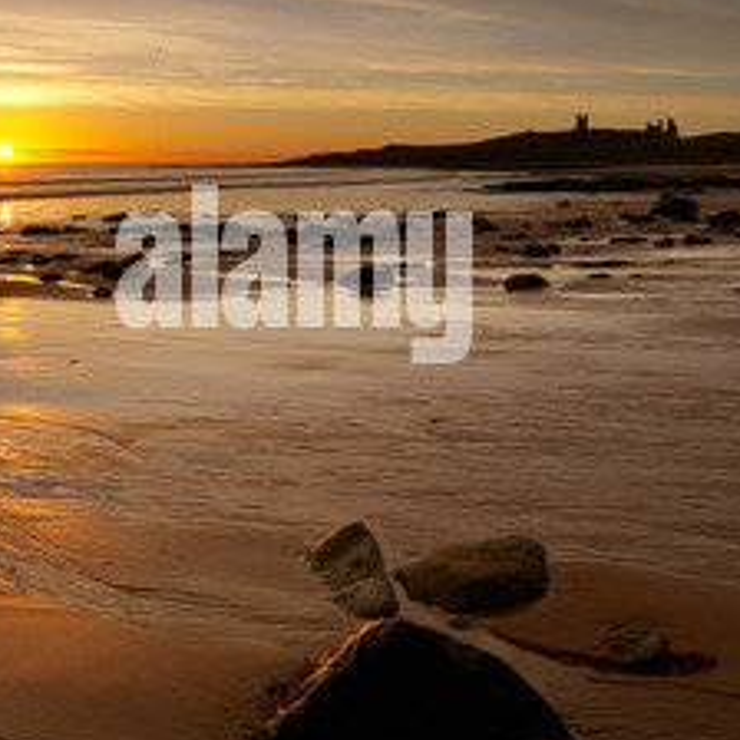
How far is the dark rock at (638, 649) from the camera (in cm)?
475.0
